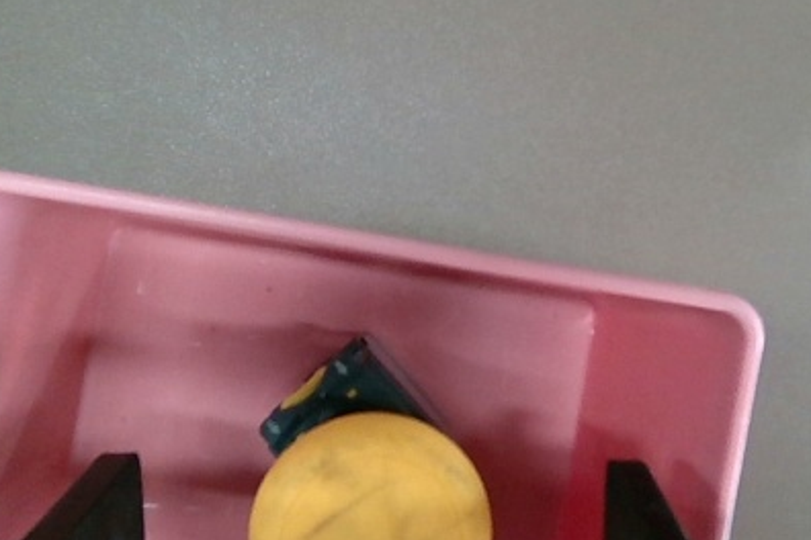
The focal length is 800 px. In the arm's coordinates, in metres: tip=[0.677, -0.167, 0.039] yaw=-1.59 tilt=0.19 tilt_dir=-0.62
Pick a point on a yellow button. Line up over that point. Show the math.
Yellow button: at (371, 516)
Going straight down, the gripper lands at: (381, 479)
Error right in the picture ≈ -0.003 m
Error up in the picture ≈ 0.007 m, after correcting for the viewing angle (in raw pixels, the point is below the landing spot)
Picture right, in the arm's axes = (cos(yaw), sin(yaw)) = (cos(-1.59), sin(-1.59)) = (-0.019, -1.000)
Picture up, in the arm's axes = (-sin(yaw), cos(yaw)) = (1.000, -0.019)
Move = error right × picture right + error up × picture up = -0.003 × (-0.019, -1.000) + 0.007 × (1.000, -0.019) = (0.007, 0.003) m
New position = tip + move = (0.677, -0.167) + (0.007, 0.003) = (0.684, -0.164) m
Length of the move = √(0.007² + 0.003²) = 0.008 m
Lined up before moving (within 0.02 m)? 0.008 < 0.02, so yes
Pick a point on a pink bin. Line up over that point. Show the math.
Pink bin: at (93, 320)
Going straight down, the gripper lands at: (381, 479)
Error right in the picture ≈ -0.069 m
Error up in the picture ≈ 0.031 m
Picture right, in the arm's axes = (cos(yaw), sin(yaw)) = (cos(-1.59), sin(-1.59)) = (-0.019, -1.000)
Picture up, in the arm's axes = (-sin(yaw), cos(yaw)) = (1.000, -0.019)
Move = error right × picture right + error up × picture up = -0.069 × (-0.019, -1.000) + 0.031 × (1.000, -0.019) = (0.032, 0.068) m
New position = tip + move = (0.677, -0.167) + (0.032, 0.068) = (0.709, -0.099) m
Length of the move = √(0.032² + 0.068²) = 0.075 m
Lined up before moving (within 0.02 m)? 0.075 ≥ 0.02, so no
